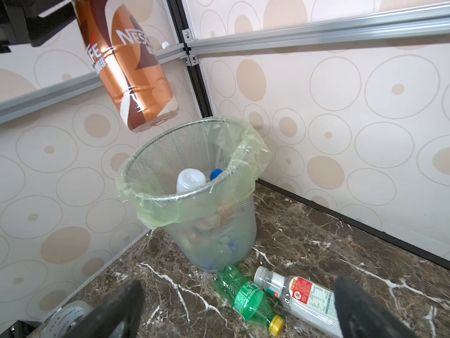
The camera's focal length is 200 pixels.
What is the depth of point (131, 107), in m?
0.184
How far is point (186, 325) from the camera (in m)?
0.429
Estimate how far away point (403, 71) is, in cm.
33.3
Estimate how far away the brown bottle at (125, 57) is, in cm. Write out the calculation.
Real span ≈ 5.5 cm
Edges: (95, 71), (151, 46)
Span in the image = √((151 - 95)² + (71 - 46)²) = 61 px
Depth = focal length · real span / span in the image = 200 · 5.5 / 61 = 18.0 cm
